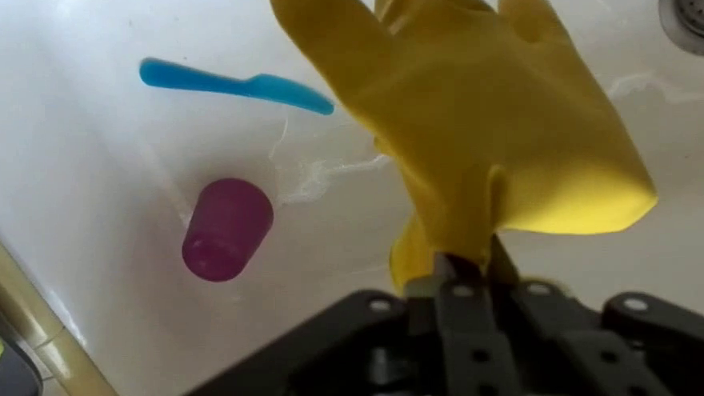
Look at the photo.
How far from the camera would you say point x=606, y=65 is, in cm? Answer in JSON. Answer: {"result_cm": 50.8}
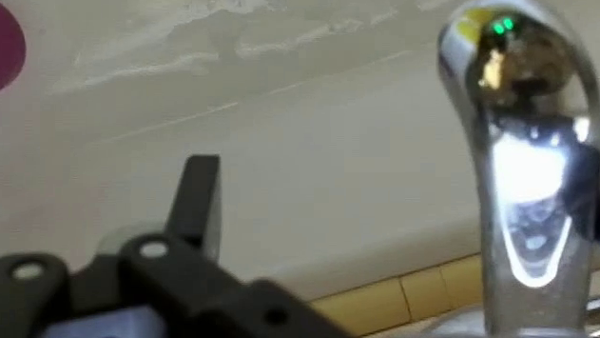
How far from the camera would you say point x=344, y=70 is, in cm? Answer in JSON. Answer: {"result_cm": 52.9}
